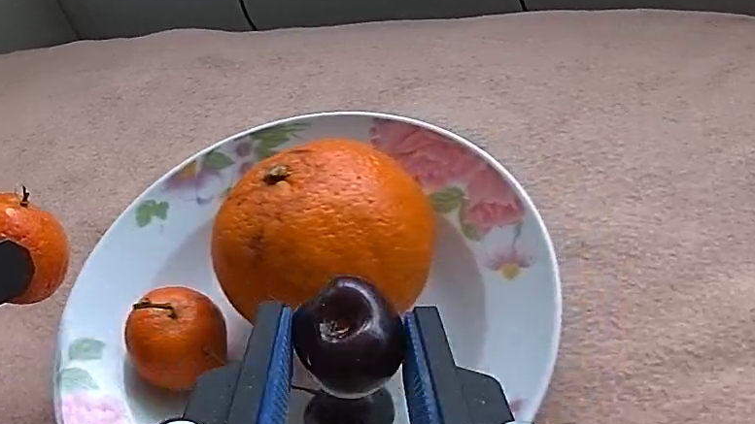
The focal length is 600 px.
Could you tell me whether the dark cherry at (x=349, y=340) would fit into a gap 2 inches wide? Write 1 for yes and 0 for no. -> 1
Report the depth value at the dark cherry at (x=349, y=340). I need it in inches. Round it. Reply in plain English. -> Maybe 4 inches.
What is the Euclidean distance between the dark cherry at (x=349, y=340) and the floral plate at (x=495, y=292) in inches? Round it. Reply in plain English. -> Just about 3 inches.
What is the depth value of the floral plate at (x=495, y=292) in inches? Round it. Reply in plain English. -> Roughly 7 inches.
